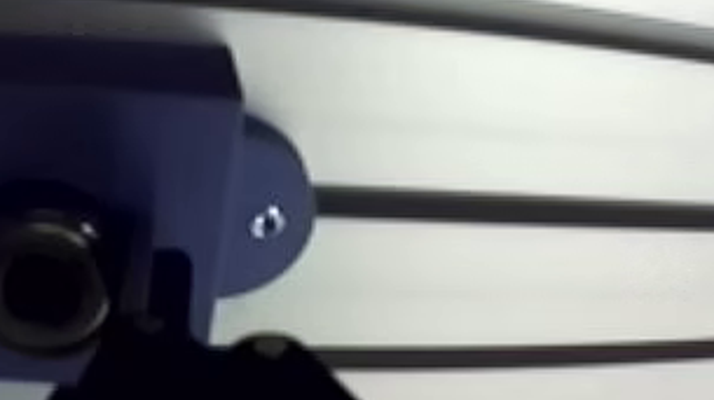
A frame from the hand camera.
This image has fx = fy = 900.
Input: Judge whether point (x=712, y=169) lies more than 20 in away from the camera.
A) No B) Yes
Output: A) No
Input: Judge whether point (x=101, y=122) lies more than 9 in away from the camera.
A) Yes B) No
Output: B) No
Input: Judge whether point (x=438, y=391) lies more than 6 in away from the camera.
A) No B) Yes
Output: B) Yes
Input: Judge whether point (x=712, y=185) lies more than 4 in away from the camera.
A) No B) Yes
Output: B) Yes
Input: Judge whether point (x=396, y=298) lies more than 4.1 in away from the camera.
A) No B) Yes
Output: B) Yes
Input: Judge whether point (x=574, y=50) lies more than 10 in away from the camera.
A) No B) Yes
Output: A) No
